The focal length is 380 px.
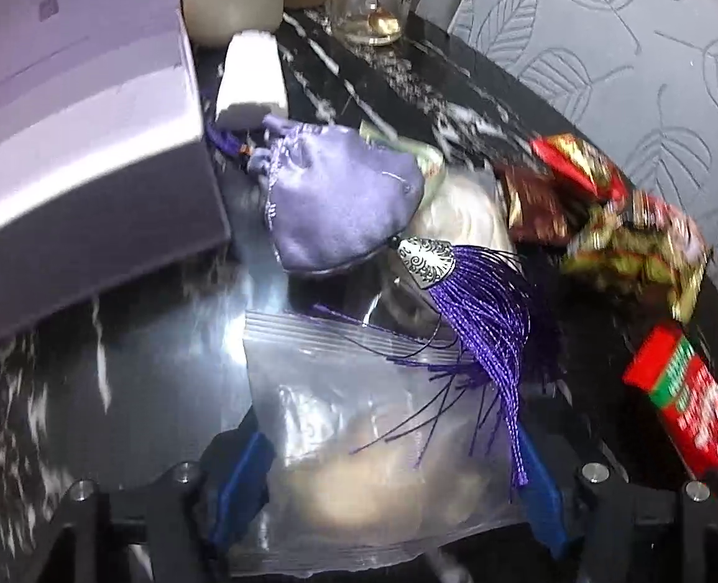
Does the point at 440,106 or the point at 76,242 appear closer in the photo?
the point at 76,242

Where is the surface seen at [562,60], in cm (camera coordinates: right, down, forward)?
(19.9, -23.5, 29.2)

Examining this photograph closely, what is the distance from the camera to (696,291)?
119mm

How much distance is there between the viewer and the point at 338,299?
155 millimetres

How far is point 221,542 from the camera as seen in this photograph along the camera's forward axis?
63 mm

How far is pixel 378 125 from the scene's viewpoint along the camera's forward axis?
224 mm

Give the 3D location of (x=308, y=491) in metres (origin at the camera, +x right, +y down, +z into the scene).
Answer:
(-0.017, 0.065, 0.111)

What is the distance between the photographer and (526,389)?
5.45 inches

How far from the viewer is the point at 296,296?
0.506ft

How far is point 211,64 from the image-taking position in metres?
0.26

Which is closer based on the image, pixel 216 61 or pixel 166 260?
pixel 166 260

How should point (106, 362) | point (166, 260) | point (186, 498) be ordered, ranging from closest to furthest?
point (186, 498)
point (106, 362)
point (166, 260)

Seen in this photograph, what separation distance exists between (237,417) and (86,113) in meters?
0.27

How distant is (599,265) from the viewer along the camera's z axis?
144mm

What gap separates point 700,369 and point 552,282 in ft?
0.28

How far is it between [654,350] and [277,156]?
0.17 m

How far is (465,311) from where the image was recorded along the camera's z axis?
0.356 ft

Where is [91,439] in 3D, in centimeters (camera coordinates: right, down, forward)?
(-10.5, 5.6, 11.3)

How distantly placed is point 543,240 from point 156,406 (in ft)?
0.62

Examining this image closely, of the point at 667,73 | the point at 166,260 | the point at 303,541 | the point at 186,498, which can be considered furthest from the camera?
the point at 667,73

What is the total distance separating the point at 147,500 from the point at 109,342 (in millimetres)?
95

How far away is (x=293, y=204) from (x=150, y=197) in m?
0.06

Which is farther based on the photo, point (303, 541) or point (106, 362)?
point (106, 362)
